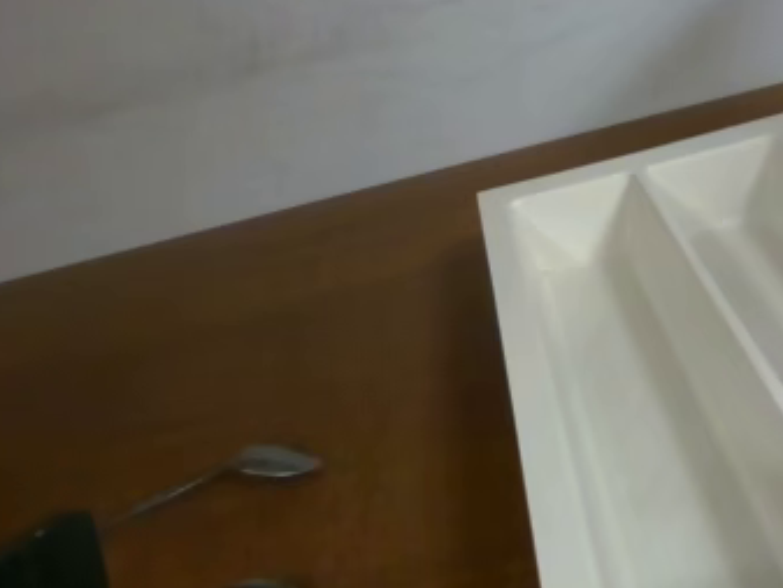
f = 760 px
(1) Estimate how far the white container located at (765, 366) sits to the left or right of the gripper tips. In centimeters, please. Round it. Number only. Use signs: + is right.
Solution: +11
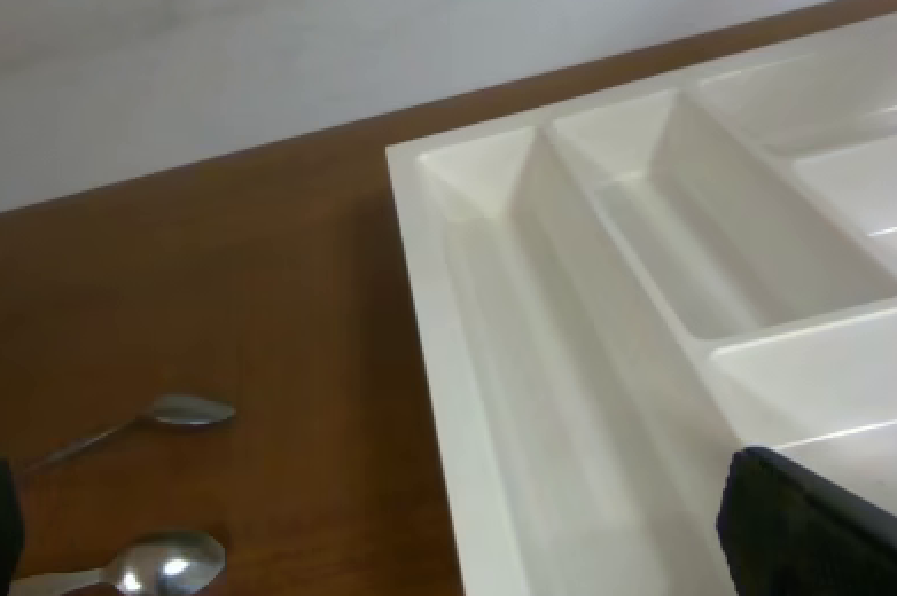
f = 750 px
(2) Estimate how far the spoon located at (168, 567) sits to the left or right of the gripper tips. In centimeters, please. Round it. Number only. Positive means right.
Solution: -8
